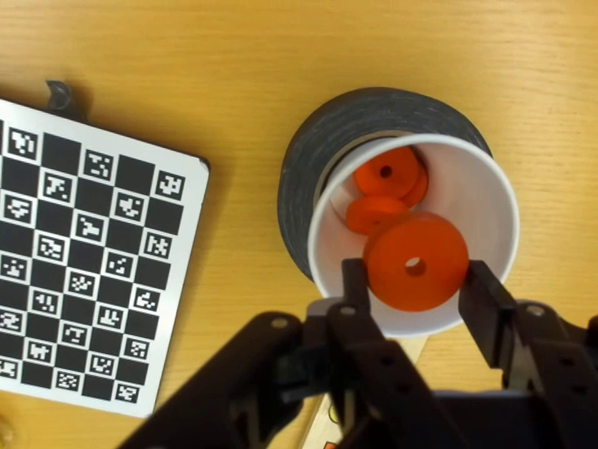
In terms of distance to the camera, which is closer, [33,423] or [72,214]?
[72,214]

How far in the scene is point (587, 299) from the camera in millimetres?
316

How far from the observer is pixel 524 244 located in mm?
302

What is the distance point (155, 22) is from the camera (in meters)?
0.258

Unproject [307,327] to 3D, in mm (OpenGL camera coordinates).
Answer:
(2, -28, -126)

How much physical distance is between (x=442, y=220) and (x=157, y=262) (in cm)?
19.3

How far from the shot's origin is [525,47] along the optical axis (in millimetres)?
261

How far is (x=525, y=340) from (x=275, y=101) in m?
0.207

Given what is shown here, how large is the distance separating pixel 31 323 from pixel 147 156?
0.465ft

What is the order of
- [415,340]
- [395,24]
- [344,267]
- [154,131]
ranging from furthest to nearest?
[415,340] > [154,131] > [395,24] > [344,267]

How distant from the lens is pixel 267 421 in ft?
0.376

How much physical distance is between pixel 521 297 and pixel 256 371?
27.3cm

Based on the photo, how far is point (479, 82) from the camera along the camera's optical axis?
0.878 feet

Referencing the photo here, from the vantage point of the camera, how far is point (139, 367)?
12.59 inches

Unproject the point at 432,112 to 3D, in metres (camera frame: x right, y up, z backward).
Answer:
(0.067, 0.056, -0.226)

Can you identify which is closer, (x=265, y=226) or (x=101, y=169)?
(x=101, y=169)

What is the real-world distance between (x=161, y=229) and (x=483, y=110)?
20.8 cm

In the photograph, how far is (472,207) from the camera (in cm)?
21.4

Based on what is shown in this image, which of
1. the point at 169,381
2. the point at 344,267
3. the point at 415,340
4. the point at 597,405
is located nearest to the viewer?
the point at 597,405

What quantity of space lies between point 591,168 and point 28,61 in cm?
34.4

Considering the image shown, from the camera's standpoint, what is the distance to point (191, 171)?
265mm

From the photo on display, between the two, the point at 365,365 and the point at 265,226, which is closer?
the point at 365,365

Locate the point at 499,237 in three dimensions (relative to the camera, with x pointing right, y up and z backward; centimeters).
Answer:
(8.9, -0.6, -19.7)
